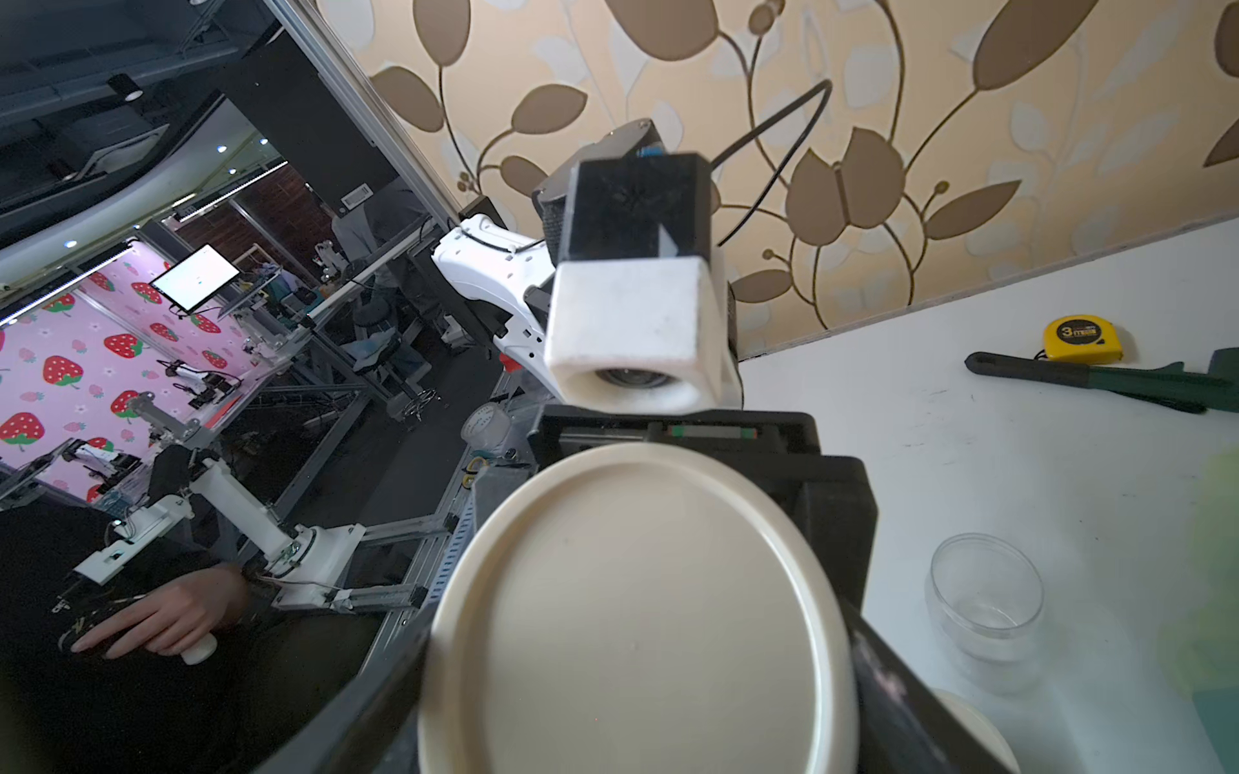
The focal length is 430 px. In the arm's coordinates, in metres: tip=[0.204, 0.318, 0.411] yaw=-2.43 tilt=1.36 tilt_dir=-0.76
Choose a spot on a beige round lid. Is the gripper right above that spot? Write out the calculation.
Beige round lid: at (681, 651)
Spot straight below the gripper: (632, 626)
Offset right in the image ≈ 0.010 m
Offset up in the image ≈ -0.006 m
Image right, in the arm's axes = (cos(yaw), sin(yaw)) = (cos(-2.43), sin(-2.43)) = (-0.757, -0.653)
Image up, in the arm's axes = (-sin(yaw), cos(yaw)) = (0.653, -0.757)
Move = offset right × image right + offset up × image up = 0.010 × (-0.757, -0.653) + (-0.006) × (0.653, -0.757) = (-0.011, -0.002) m
New position = tip + move = (0.204, 0.318) + (-0.011, -0.002) = (0.193, 0.316) m
Length of the move = √((-0.011)² + (-0.002)²) = 0.011 m
Lined up (within 0.02 m)? 0.011 < 0.02, so yes
